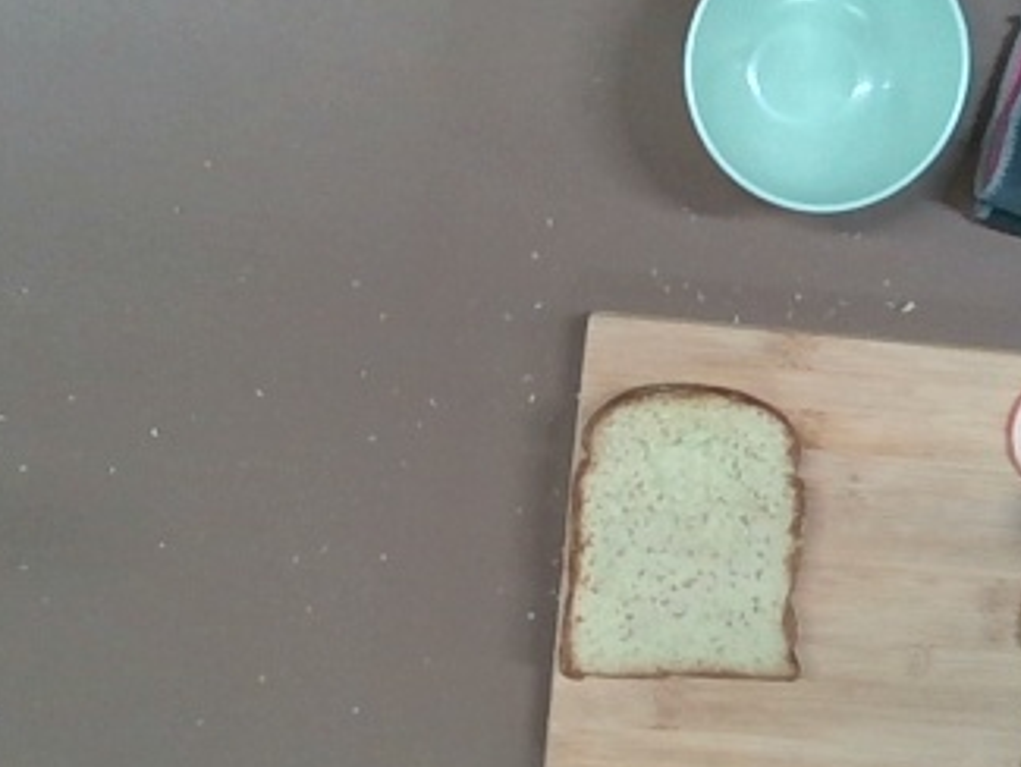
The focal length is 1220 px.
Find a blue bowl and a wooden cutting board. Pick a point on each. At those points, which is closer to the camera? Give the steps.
Blue bowl: pixel (827, 51), depth ≈ 54.1 cm
Wooden cutting board: pixel (912, 696), depth ≈ 60.0 cm
Comparison: 54.1 < 60.0
Answer: blue bowl
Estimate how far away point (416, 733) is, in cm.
61.6
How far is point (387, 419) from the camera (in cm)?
58.6
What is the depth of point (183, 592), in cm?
60.1
